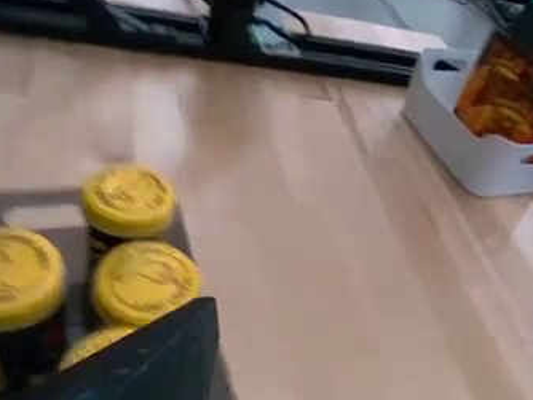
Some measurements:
Is the strip of image to the left of the yellow-lidded brown jar at (128, 203) narrower than the strip to its right? Format: JSON -> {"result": "yes"}
To spot the yellow-lidded spice jar at (0, 273) near the beginning of an edge-to-edge sweep of the photo, should the sweep begin at the left or right edge? Format: JSON -> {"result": "left"}
If the image were rotated 180 degrees in its own plane, which side of the yellow-lidded brown jar at (128, 203) would the yellow-lidded spice jar at (0, 273) be on, left or right? Format: JSON -> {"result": "right"}
